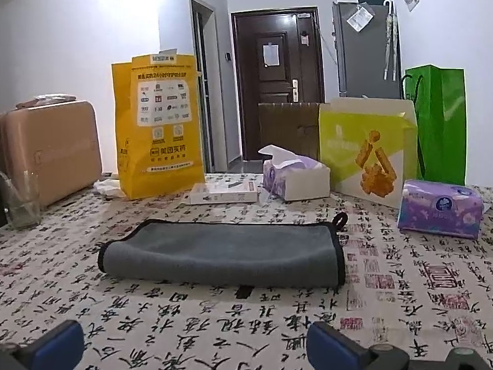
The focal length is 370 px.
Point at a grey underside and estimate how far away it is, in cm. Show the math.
Pixel: (210, 254)
Edge pixels: (104, 252), (336, 256)
Size in pixels = sqrt((336 - 104)**2 + (256 - 252)**2) = 232 px
Physical size ~ 27.5 cm
Depth = focal length * physical size / size in pixels = 370 * 27.5 / 232 = 43.9 cm
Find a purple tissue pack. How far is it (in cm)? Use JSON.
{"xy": [444, 209], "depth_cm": 46.7}
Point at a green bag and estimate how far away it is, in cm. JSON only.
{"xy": [436, 89], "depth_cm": 55.5}
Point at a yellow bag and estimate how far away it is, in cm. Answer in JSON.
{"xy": [158, 128], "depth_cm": 75.2}
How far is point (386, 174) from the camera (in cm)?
61.8
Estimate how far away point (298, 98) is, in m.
4.697
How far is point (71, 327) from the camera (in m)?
0.130
